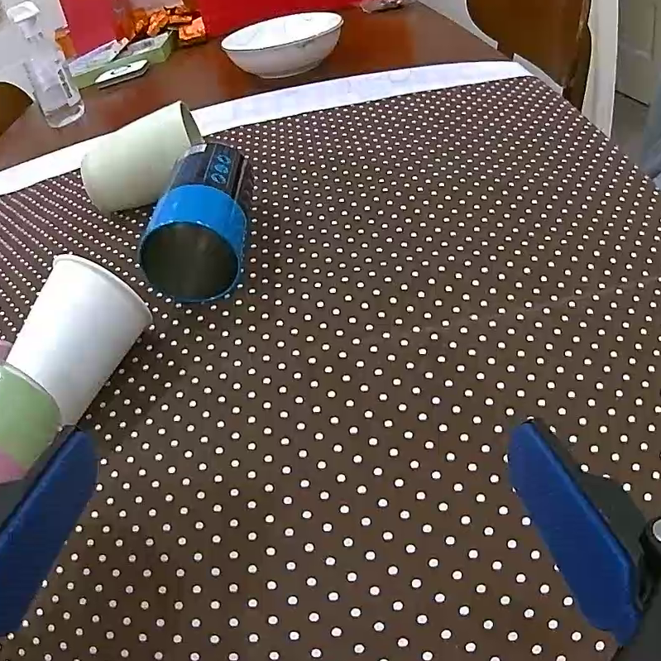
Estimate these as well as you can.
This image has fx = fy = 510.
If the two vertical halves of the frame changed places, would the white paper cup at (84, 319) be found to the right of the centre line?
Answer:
yes
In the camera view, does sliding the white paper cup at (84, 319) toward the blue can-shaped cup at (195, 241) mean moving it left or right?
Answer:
right
